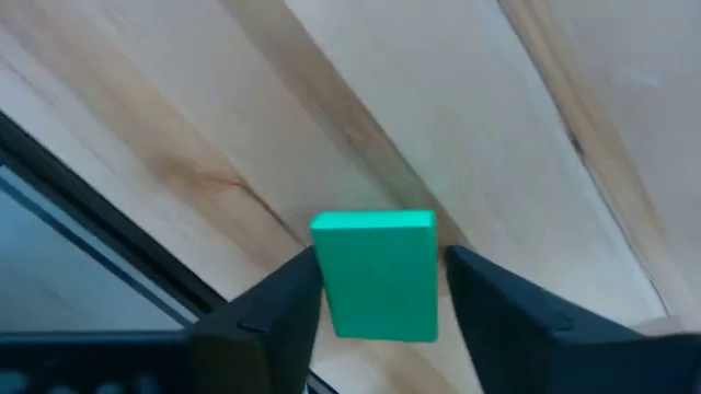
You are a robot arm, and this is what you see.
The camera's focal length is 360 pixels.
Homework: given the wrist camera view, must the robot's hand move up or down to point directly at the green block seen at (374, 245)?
up

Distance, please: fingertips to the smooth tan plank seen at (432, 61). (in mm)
approximately 59 millimeters

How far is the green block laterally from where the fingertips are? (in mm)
6 millimeters left

